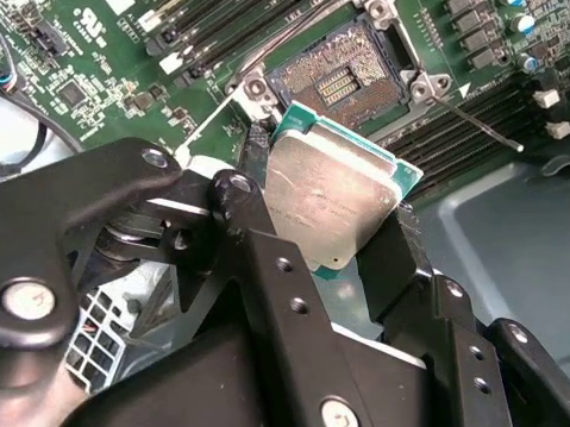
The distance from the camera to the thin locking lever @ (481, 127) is 254 mm.
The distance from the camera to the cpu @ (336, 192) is 142 mm.
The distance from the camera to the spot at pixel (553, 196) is 237 mm.
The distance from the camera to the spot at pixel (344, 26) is 230 mm.
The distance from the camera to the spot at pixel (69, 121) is 258 mm.
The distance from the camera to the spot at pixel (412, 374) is 89 mm.
